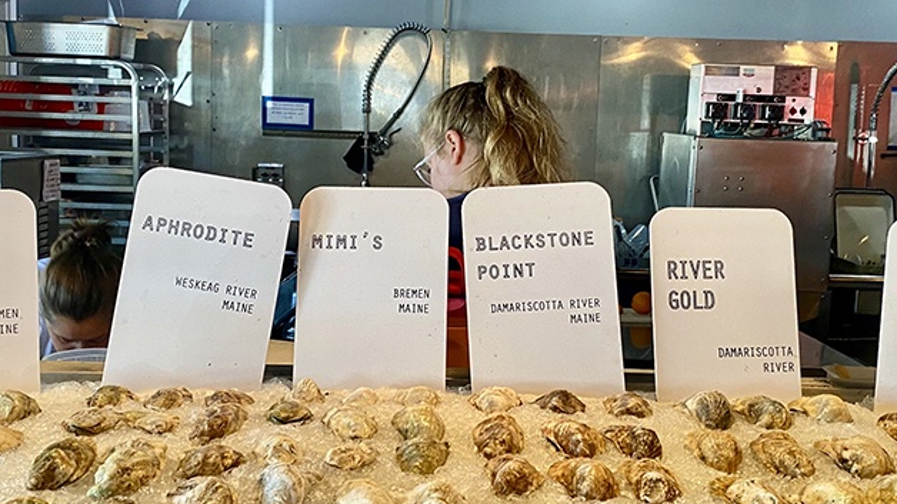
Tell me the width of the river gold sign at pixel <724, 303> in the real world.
0.20 m

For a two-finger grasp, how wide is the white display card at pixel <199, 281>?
0.21 m

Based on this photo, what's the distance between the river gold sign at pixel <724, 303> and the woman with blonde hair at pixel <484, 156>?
1.00 m

